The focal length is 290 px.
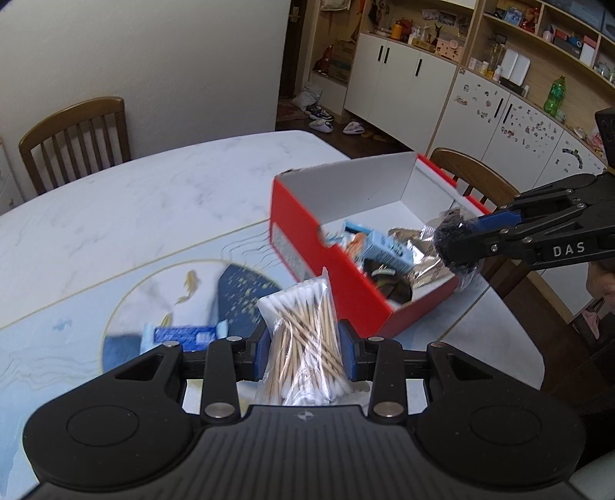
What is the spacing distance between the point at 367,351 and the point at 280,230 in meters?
0.270

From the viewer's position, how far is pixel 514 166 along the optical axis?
54.91 inches

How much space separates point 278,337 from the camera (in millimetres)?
139

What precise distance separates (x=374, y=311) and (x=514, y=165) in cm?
180.6

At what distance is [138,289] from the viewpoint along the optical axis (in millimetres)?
321

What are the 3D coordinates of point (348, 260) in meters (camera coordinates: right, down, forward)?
(0.039, 0.004, 0.257)

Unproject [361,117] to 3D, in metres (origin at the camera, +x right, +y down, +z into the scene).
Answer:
(0.495, -1.237, 2.325)

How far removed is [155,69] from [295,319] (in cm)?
113.7

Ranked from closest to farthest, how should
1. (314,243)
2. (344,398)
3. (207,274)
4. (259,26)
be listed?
1. (344,398)
2. (314,243)
3. (207,274)
4. (259,26)

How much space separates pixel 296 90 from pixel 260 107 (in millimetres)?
1935

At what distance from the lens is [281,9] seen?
0.896 m

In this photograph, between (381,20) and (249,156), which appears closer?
(249,156)

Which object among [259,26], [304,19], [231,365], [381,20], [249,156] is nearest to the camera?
[231,365]

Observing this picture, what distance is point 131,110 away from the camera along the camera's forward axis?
862 mm

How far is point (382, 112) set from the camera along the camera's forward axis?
211.4 centimetres

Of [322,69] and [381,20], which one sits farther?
[322,69]

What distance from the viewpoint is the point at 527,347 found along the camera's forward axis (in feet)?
1.111

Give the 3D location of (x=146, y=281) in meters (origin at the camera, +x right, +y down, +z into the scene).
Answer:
(-0.204, 0.032, 0.331)

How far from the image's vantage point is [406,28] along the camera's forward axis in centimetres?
175.2

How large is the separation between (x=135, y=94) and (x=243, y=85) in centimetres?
47.2

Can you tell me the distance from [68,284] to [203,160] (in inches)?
13.62

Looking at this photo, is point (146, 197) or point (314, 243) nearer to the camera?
point (314, 243)

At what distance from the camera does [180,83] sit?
0.913 meters
